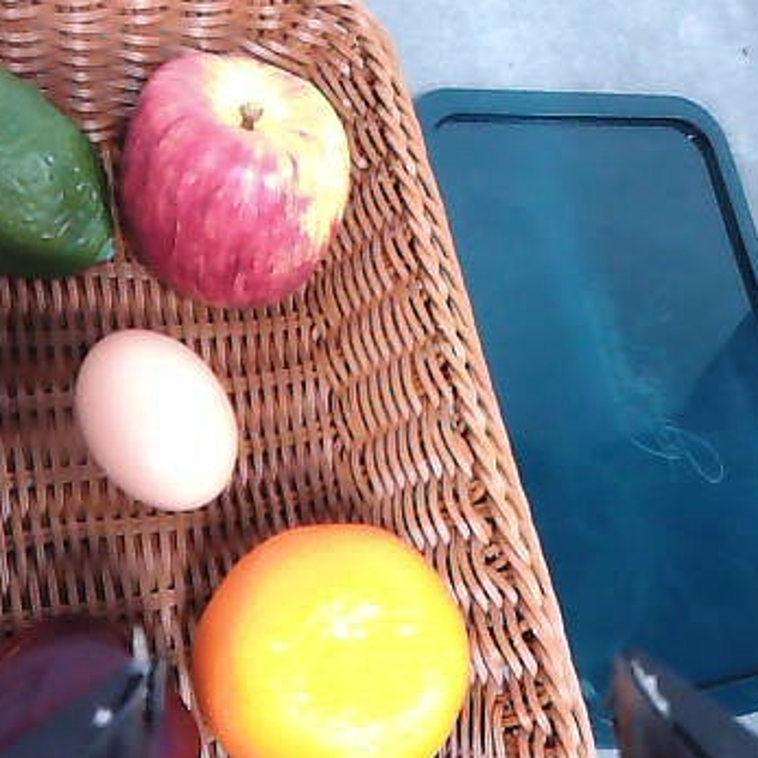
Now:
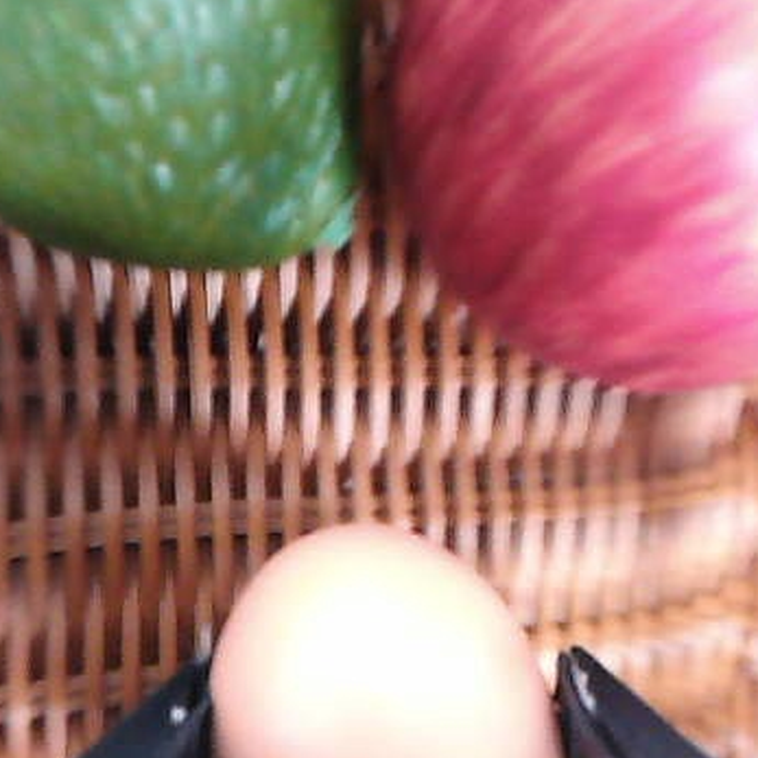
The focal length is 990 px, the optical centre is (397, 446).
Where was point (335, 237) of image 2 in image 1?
[108, 251]
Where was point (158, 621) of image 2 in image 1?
[46, 445]
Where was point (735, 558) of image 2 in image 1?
[321, 402]
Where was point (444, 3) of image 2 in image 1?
[131, 152]
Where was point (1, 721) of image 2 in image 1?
out of view
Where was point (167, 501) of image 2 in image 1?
[44, 395]
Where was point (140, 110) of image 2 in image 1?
[31, 192]
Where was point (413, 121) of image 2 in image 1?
[128, 196]
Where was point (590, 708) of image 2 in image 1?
on the gripper
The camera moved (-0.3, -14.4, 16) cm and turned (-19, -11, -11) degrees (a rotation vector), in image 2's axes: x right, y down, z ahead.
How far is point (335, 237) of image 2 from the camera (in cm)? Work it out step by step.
Match in image 1: (108, 251)
Lens distortion: small
With the camera's turn undone = (108, 251) rotated by (19, 11, 11) degrees = (361, -155)
Parallax in y = -155 − 237 = -392 px
Pixels from centre = -155 − 446 = -601 px
Depth = (focal length × move down − pixels from centre × move ahead) / parallax = (990 × (-14.4) − (-601) × 16) / (-392) = (-14256 − (-9616)) / (-392) = -4640 / (-392) = 11.8 cm
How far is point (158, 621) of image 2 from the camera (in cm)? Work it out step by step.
Match in image 1: (46, 445)
Lens distortion: small
With the camera's turn undone = (46, 445) rotated by (19, 11, 11) degrees = (272, 62)
Parallax in y = 62 − 621 = -559 px
Pixels from centre = 62 − 446 = -384 px
Depth = (focal length × move down − pixels from centre × move ahead) / parallax = (990 × (-14.4) − (-384) × 16) / (-559) = (-14256 − (-6144)) / (-559) = -8112 / (-559) = 14.5 cm
